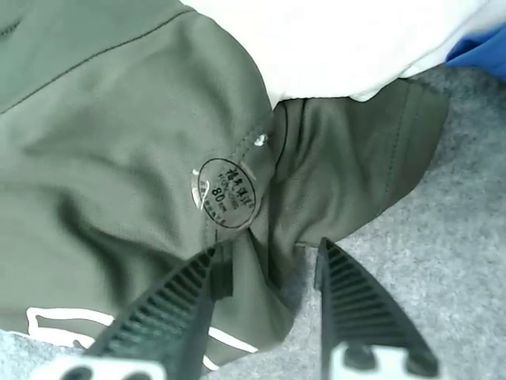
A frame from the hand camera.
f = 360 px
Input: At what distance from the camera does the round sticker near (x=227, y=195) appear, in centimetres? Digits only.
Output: 14.4
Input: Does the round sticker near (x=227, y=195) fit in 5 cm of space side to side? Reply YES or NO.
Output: YES
